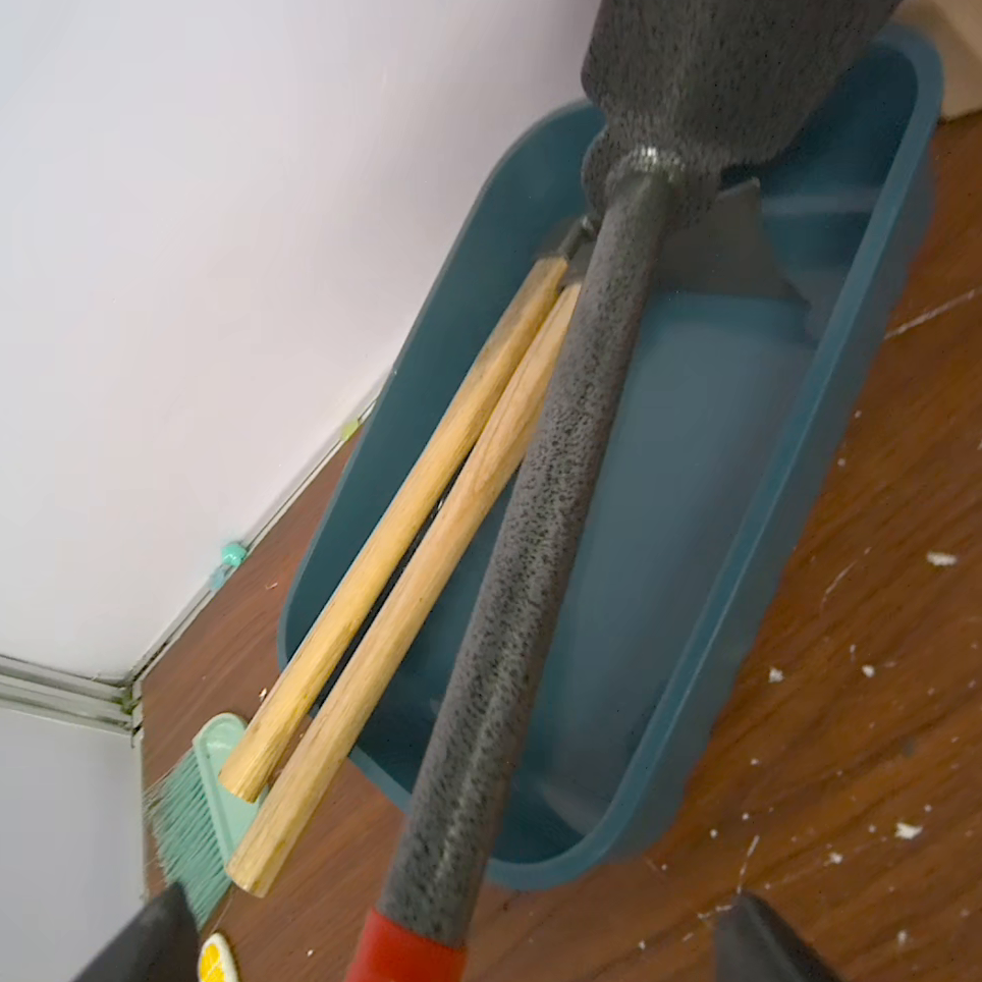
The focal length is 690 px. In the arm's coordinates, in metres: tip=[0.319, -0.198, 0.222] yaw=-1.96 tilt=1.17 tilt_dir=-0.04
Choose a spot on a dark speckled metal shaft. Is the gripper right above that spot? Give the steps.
Dark speckled metal shaft: pixel (510, 629)
Spot straight below the gripper: (831, 957)
Error right in the picture: about -0.020 m
Error up in the picture: about 0.063 m
Picture right, in the arm's axes = (cos(yaw), sin(yaw)) = (cos(-1.96), sin(-1.96)) = (-0.379, -0.925)
Picture up, in the arm's axes = (-sin(yaw), cos(yaw)) = (0.925, -0.379)
Move = error right * picture right + error up * picture up = -0.020 * (-0.379, -0.925) + 0.063 * (0.925, -0.379) = (0.066, -0.005) m
Goal = tip + move = (0.319, -0.198) + (0.066, -0.005) = (0.385, -0.203) m
Distance to move = sqrt(0.066^2 + (-0.005)^2) = 0.066 m
Lined up (within 0.02 m)? 0.066 >= 0.02, so no
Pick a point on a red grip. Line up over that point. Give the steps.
Red grip: pixel (401, 968)
Spot straight below the gripper: (831, 957)
Error right in the picture: about -0.044 m
Error up in the picture: about -0.005 m
Picture right, in the arm's axes = (cos(yaw), sin(yaw)) = (cos(-1.96), sin(-1.96)) = (-0.379, -0.925)
Picture up, in the arm's axes = (-sin(yaw), cos(yaw)) = (0.925, -0.379)
Move = error right * picture right + error up * picture up = -0.044 * (-0.379, -0.925) + (-0.005) * (0.925, -0.379) = (0.012, 0.043) m
Goal = tip + move = (0.319, -0.198) + (0.012, 0.043) = (0.331, -0.155) m
Distance to move = sqrt(0.012^2 + 0.043^2) = 0.045 m
Lined up to begin with (within 0.02 m)? 0.045 >= 0.02, so no
